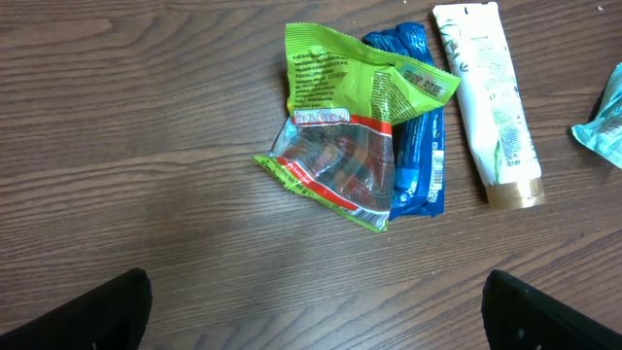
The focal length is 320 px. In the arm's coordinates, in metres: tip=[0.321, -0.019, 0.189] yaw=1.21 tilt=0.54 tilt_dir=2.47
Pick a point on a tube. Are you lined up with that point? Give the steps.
Tube: pixel (501, 147)
Where the gripper would land: (272, 223)
Error right in the picture ≈ 0.212 m
Error up in the picture ≈ 0.073 m
Picture right, in the arm's axes = (cos(yaw), sin(yaw)) = (cos(1.21), sin(1.21)) = (0.353, 0.936)
Picture up, in the arm's axes = (-sin(yaw), cos(yaw)) = (-0.936, 0.353)
Move = error right · picture right + error up · picture up = 0.212 · (0.353, 0.936) + 0.073 · (-0.936, 0.353) = (0.007, 0.224) m
New position = tip + move = (0.321, -0.019) + (0.007, 0.224) = (0.328, 0.205) m
Distance to move = √(0.007² + 0.224²) = 0.224 m
Lined up (within 0.02 m)? 0.224 ≥ 0.02, so no
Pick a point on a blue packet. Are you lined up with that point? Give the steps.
Blue packet: pixel (420, 165)
Where the gripper would land: (272, 223)
Error right in the picture ≈ 0.127 m
Error up in the picture ≈ 0.053 m
Picture right, in the arm's axes = (cos(yaw), sin(yaw)) = (cos(1.21), sin(1.21)) = (0.353, 0.936)
Picture up, in the arm's axes = (-sin(yaw), cos(yaw)) = (-0.936, 0.353)
Move = error right · picture right + error up · picture up = 0.127 · (0.353, 0.936) + 0.053 · (-0.936, 0.353) = (-0.005, 0.138) m
New position = tip + move = (0.321, -0.019) + (-0.005, 0.138) = (0.316, 0.119) m
Distance to move = √((-0.005)² + 0.138²) = 0.138 m
Lined up (within 0.02 m)? 0.138 ≥ 0.02, so no
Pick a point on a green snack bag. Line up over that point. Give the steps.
Green snack bag: pixel (362, 87)
Where the gripper would land: (272, 223)
Error right in the picture ≈ 0.064 m
Error up in the picture ≈ 0.111 m
Picture right, in the arm's axes = (cos(yaw), sin(yaw)) = (cos(1.21), sin(1.21)) = (0.353, 0.936)
Picture up, in the arm's axes = (-sin(yaw), cos(yaw)) = (-0.936, 0.353)
Move = error right · picture right + error up · picture up = 0.064 · (0.353, 0.936) + 0.111 · (-0.936, 0.353) = (-0.081, 0.099) m
New position = tip + move = (0.321, -0.019) + (-0.081, 0.099) = (0.240, 0.080) m
Distance to move = √((-0.081)² + 0.099²) = 0.128 m
Lined up before moving (within 0.02 m)? 0.128 ≥ 0.02, so no
